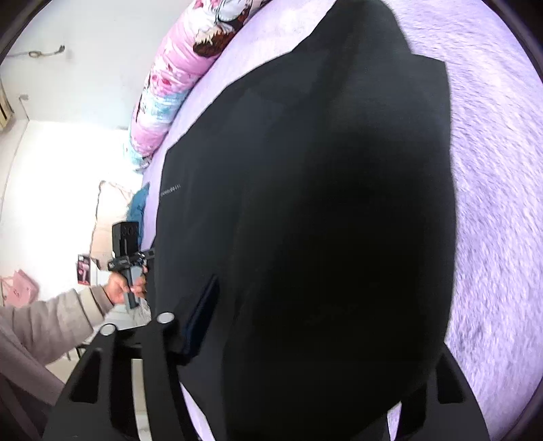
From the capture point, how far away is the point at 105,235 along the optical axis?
44.64 inches

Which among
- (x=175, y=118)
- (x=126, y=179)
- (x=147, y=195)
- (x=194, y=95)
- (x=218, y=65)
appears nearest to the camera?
(x=218, y=65)

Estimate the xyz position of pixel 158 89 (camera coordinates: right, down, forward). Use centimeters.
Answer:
(-42.5, -53.1, 58.1)

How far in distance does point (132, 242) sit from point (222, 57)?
528 mm

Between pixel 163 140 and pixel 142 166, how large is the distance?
1.326ft

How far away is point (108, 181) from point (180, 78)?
3.553 ft

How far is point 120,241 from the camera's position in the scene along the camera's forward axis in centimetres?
40.6

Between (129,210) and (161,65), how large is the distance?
38.78 inches

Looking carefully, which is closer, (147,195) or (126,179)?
(147,195)

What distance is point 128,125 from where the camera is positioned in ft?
4.219

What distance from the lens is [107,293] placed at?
1.500ft

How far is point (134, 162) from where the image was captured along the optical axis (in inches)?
45.53

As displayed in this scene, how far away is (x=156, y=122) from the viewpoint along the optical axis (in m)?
0.769

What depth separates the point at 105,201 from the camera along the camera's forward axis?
44.93 inches

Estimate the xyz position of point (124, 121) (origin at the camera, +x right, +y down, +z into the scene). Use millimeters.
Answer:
(-1182, -865, 1223)

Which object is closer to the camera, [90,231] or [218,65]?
[218,65]

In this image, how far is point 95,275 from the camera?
1.124 meters

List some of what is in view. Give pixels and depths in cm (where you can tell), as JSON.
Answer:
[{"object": "garment", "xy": [322, 204]}, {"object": "rolled pink floral quilt", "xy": [170, 92], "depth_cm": 60.1}]
